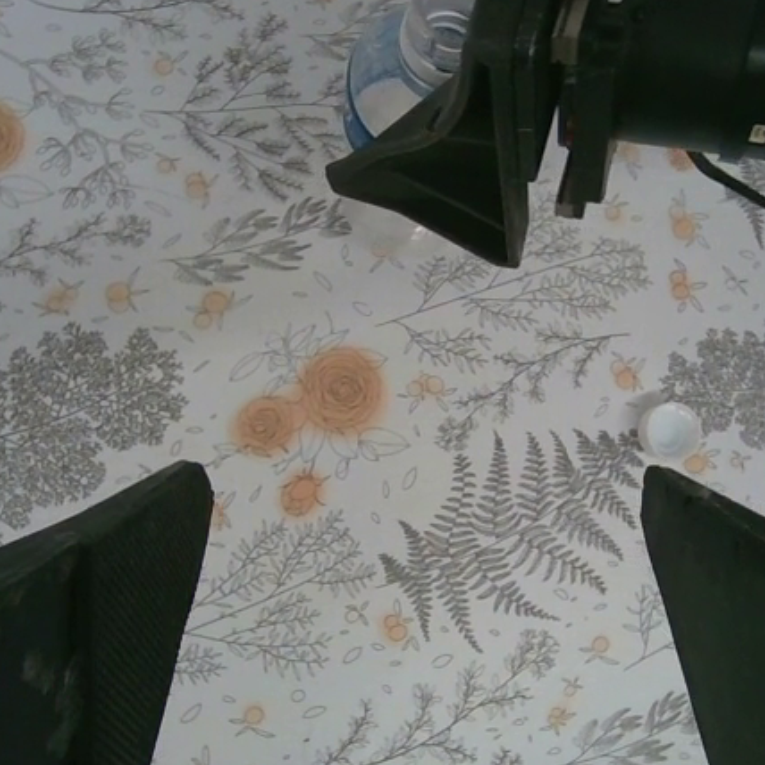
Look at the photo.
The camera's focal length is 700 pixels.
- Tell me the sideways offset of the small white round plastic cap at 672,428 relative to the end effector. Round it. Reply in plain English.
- 5 in right, roughly.
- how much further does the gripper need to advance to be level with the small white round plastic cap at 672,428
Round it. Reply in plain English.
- 6 in or so.
